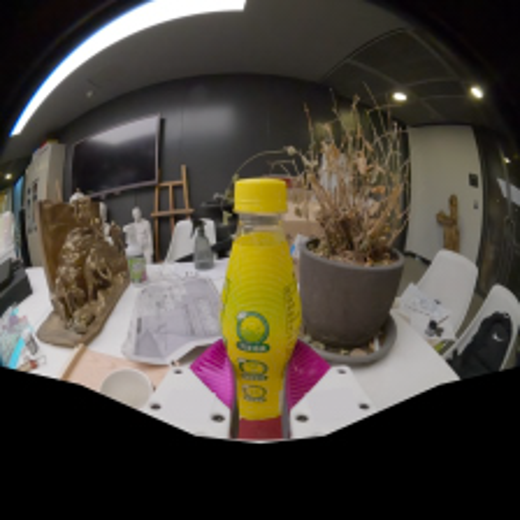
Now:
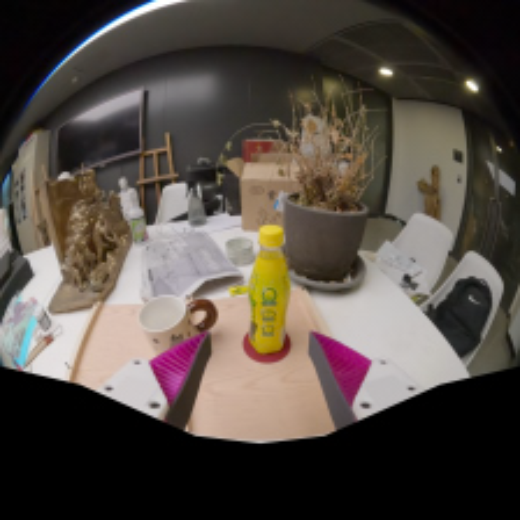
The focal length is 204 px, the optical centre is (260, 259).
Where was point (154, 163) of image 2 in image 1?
[169, 196]
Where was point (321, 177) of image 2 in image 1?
[348, 218]
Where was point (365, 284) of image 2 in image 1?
[395, 349]
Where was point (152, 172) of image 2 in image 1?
[166, 206]
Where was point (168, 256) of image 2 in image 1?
[163, 304]
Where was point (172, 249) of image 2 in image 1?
[170, 296]
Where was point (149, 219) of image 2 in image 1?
[161, 255]
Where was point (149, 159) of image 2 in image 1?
[165, 191]
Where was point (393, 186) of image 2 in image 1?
[412, 222]
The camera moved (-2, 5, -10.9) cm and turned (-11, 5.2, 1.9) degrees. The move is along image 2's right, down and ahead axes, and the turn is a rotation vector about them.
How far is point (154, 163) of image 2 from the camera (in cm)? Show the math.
In image 1: (169, 196)
Lens distortion: too large to triangulate
Depth by eye: about 193.3 cm
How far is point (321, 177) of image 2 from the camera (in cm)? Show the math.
In image 1: (348, 218)
Lens distortion: too large to triangulate
Depth by eye: about 42.8 cm
